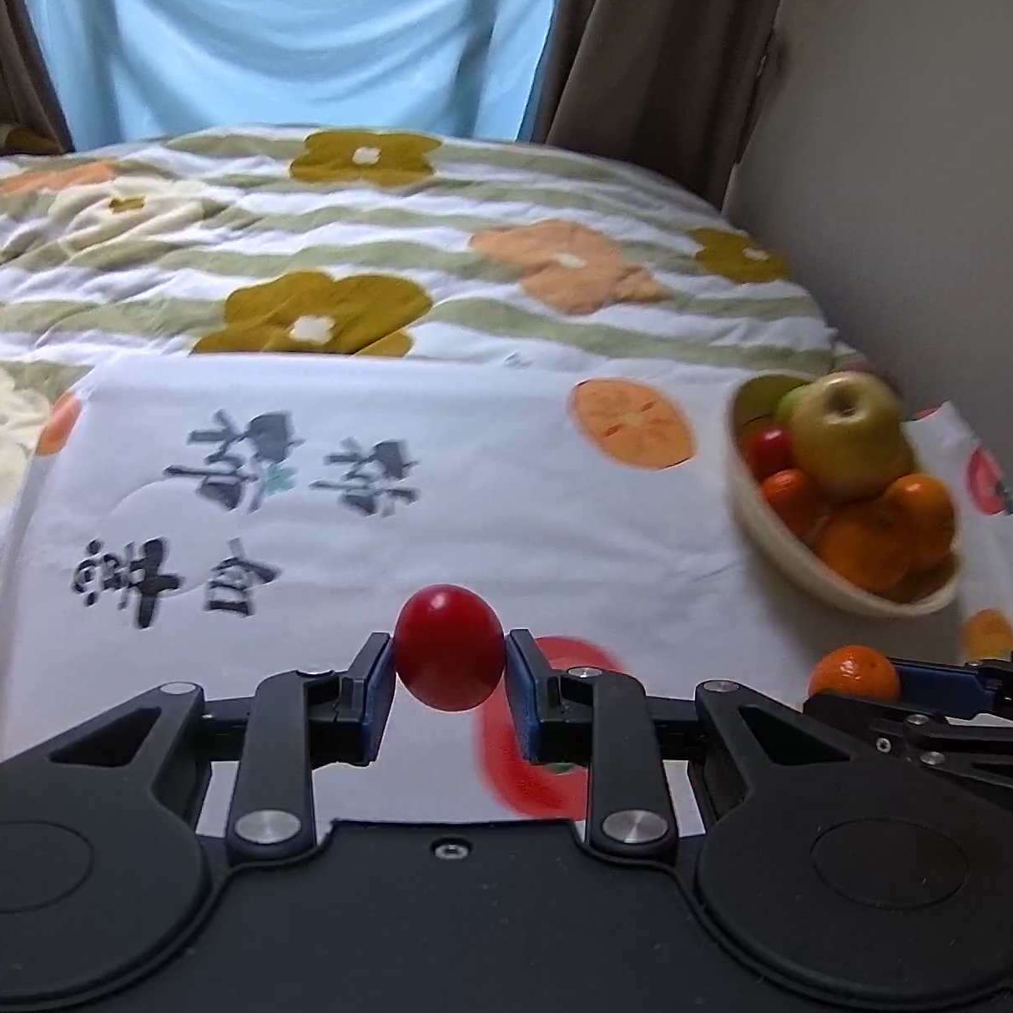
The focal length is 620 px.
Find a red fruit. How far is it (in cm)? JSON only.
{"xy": [446, 637], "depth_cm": 13.7}
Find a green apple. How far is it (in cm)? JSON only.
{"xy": [844, 427], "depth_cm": 28.5}
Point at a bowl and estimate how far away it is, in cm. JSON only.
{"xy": [756, 396], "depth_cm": 38.6}
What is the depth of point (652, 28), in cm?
105.6
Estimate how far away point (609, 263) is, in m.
0.901
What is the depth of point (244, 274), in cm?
77.1
